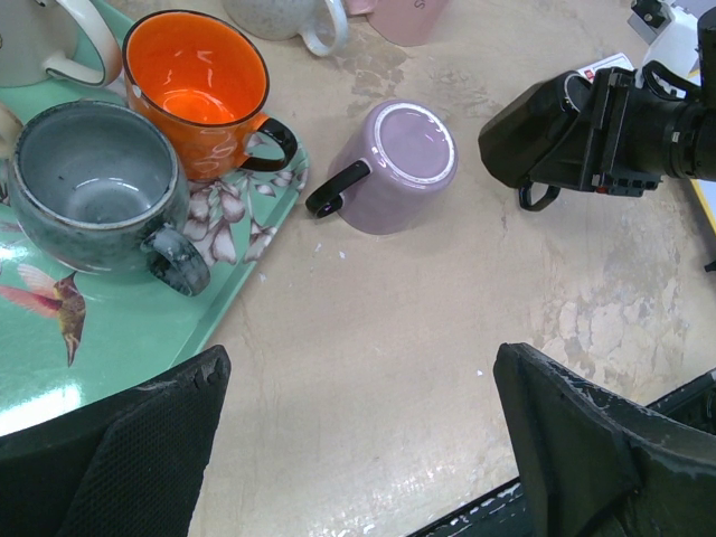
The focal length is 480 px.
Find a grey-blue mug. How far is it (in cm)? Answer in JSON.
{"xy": [99, 189], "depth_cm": 33.3}
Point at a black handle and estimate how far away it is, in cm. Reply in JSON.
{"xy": [273, 129], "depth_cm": 33.0}
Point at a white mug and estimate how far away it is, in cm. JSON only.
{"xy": [6, 39], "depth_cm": 29.6}
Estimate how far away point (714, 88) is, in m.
0.299
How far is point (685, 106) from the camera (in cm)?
34.6
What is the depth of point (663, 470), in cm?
6.8
